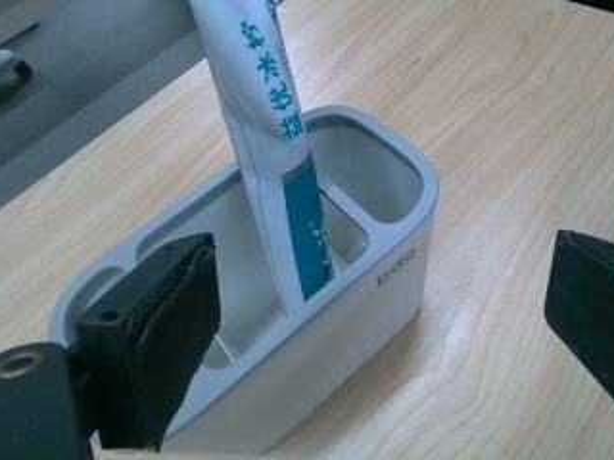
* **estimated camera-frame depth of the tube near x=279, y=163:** 0.15 metres
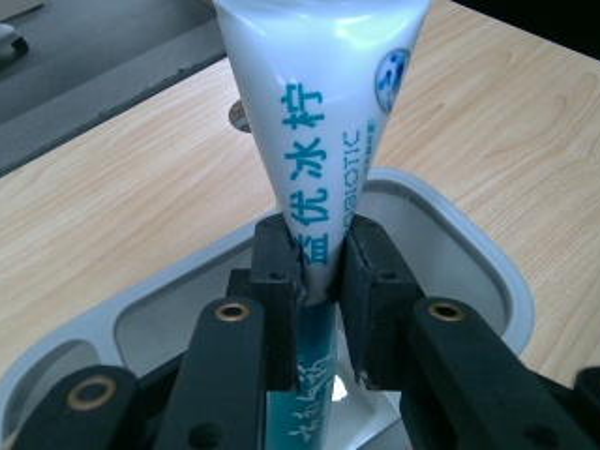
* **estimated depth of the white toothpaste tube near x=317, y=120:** 0.07 metres
